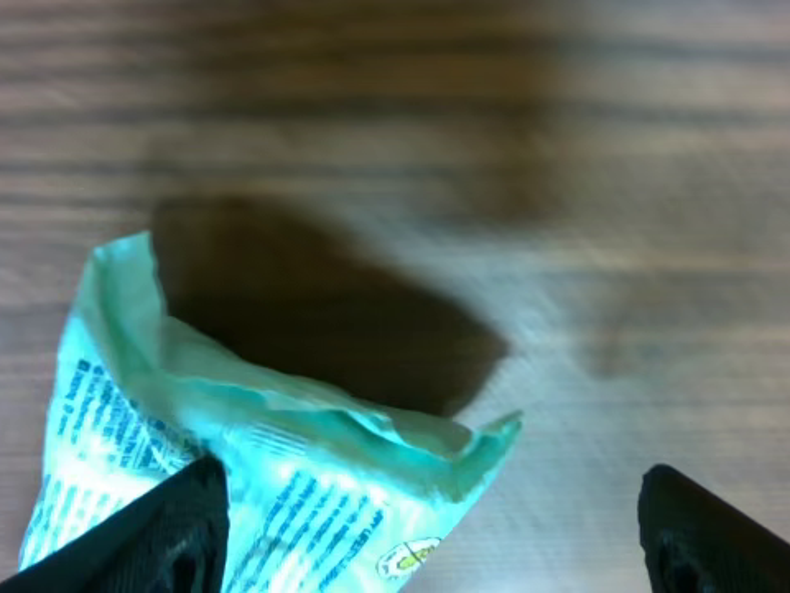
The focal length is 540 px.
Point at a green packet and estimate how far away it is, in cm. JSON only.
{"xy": [359, 476], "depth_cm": 9.1}
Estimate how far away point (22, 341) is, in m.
0.109
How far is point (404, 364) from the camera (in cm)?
11.2
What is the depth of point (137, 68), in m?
0.084
